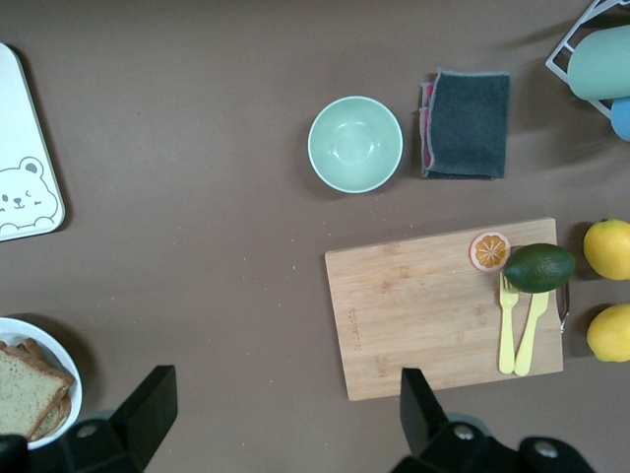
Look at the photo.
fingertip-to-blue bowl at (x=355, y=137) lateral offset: 0.07 metres right.
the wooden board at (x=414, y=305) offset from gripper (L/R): 0.16 metres right.
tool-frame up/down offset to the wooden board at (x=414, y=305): 0.09 metres down.
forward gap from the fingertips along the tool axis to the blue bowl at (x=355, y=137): 0.37 metres.
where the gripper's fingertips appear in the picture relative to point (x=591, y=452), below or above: Above.
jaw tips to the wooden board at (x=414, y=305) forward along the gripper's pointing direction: 0.39 metres.
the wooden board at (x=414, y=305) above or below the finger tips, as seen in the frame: Above.
